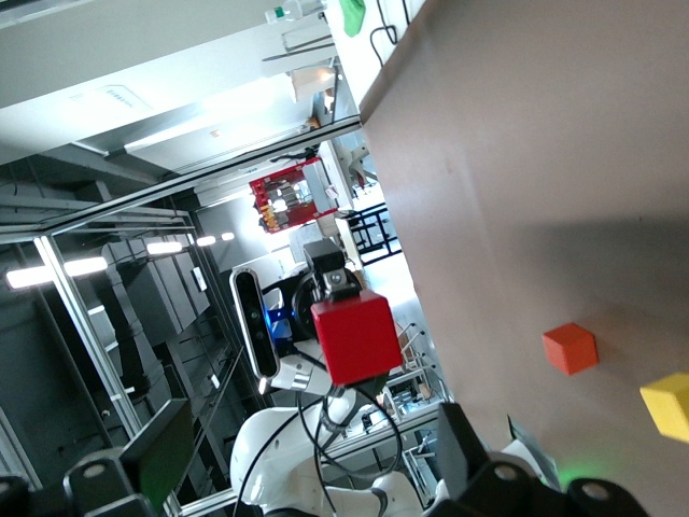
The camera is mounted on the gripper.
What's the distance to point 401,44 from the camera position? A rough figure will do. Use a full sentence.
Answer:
The depth of point 401,44 is 34 inches.
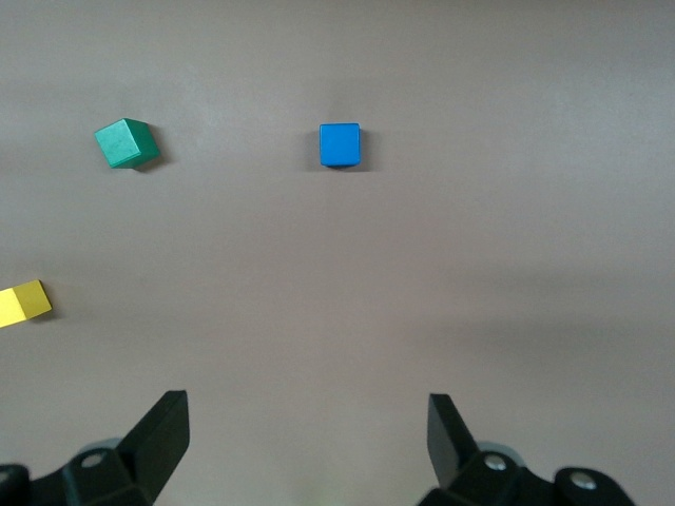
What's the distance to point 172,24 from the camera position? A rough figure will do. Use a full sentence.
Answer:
The depth of point 172,24 is 21 inches.
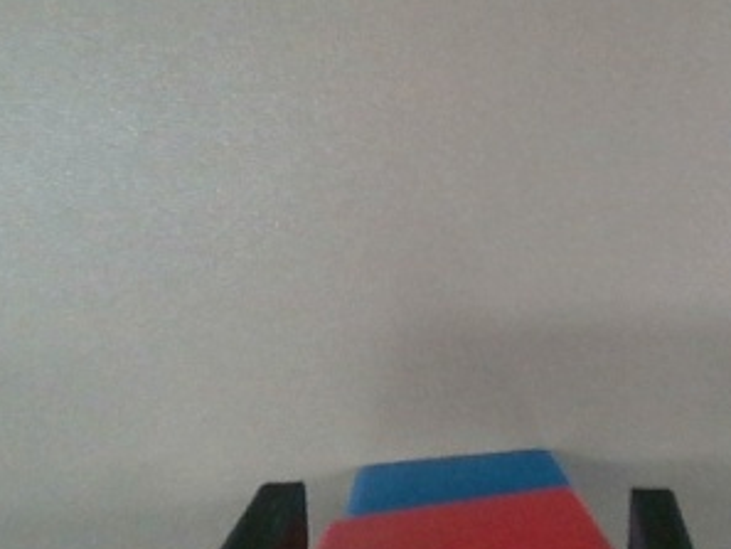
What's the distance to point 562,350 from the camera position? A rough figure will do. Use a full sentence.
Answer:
The depth of point 562,350 is 9 inches.
